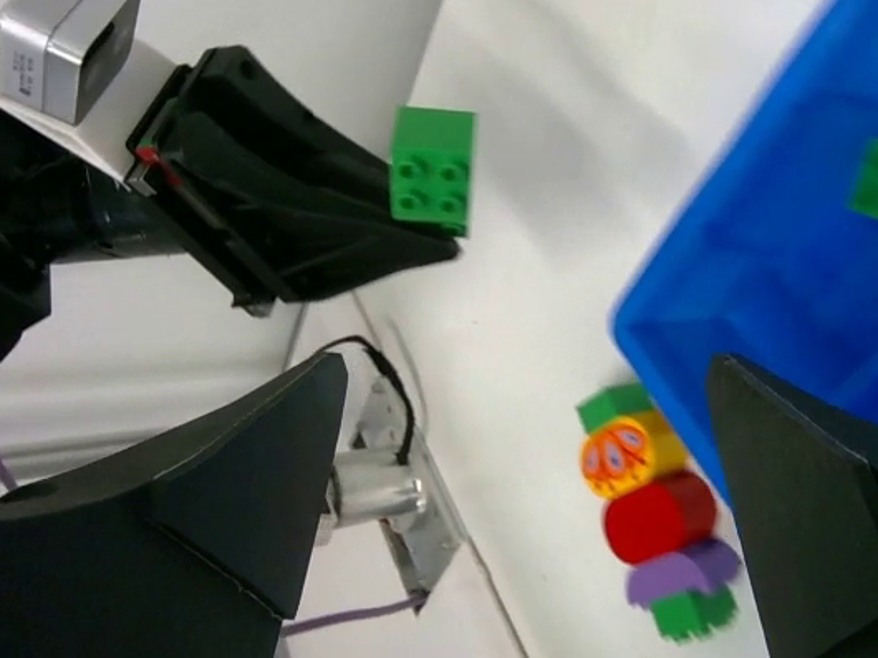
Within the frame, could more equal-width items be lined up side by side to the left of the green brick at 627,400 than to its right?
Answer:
yes
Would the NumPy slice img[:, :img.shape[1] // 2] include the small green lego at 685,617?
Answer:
no
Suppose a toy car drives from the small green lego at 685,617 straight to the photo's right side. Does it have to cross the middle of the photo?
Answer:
no
